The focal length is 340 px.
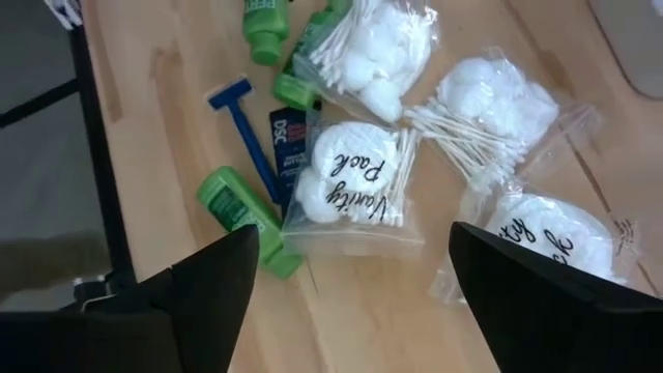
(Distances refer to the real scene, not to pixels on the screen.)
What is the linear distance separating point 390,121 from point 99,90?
0.969ft

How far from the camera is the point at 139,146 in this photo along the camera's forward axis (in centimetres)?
31.7

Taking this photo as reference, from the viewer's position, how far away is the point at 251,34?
0.280m

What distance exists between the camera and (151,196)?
305 millimetres

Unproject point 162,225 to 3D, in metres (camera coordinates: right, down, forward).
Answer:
(-0.149, 0.036, 0.298)

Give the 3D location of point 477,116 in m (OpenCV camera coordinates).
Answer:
(0.104, -0.048, 0.238)

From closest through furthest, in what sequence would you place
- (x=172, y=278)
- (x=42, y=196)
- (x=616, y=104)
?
(x=172, y=278) → (x=616, y=104) → (x=42, y=196)

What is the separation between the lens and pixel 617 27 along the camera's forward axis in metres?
0.237

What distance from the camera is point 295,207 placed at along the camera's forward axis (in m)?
0.244

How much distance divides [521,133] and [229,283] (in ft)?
0.736

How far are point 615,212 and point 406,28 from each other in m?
0.195

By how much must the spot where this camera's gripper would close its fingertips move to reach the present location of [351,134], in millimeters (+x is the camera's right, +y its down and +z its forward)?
(5, -55, 136)

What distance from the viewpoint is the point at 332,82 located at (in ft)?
0.861

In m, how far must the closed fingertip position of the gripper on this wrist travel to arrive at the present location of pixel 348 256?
0.154

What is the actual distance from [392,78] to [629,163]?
0.174m

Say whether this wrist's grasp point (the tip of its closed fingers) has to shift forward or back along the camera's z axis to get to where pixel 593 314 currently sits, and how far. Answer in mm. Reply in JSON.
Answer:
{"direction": "back", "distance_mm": 49}

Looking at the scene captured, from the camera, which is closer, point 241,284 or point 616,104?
point 241,284

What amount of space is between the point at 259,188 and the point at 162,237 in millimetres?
100

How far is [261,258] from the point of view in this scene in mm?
250

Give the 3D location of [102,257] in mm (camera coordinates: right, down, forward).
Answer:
(-208, 66, 305)

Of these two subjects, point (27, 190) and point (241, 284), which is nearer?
point (241, 284)

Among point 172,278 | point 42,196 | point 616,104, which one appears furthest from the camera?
point 42,196

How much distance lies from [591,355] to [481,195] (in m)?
0.188

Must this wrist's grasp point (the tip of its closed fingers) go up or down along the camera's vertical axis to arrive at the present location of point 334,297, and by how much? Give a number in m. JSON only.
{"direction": "down", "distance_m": 0.067}

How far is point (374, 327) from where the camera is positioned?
246 mm

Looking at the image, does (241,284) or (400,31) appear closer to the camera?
(241,284)

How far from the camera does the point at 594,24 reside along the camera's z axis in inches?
9.84
